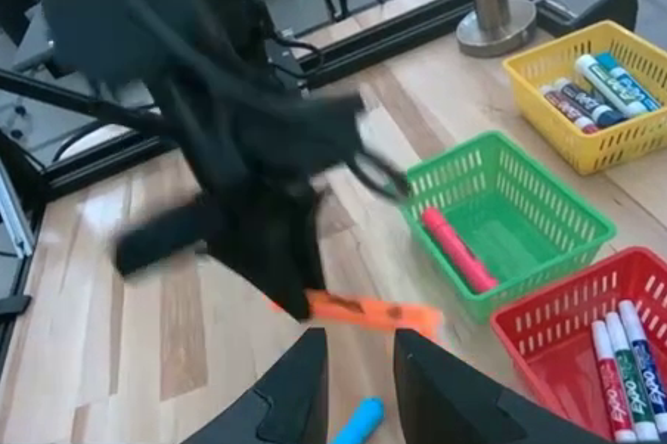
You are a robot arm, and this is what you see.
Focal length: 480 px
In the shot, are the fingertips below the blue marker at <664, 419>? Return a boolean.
False.

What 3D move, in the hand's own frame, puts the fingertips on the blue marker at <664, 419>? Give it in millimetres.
It's 194 millimetres right, 128 millimetres down and 132 millimetres forward.

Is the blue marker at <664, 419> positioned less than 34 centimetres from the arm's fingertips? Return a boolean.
True

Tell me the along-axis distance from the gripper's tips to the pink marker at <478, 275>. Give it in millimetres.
The pink marker at <478, 275> is 250 millimetres ahead.

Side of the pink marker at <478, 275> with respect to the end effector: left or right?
The answer is right.

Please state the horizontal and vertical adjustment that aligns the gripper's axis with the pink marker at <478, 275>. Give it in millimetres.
To line the gripper up with the pink marker at <478, 275> in its own frame, it should move 116 millimetres right and 85 millimetres down.

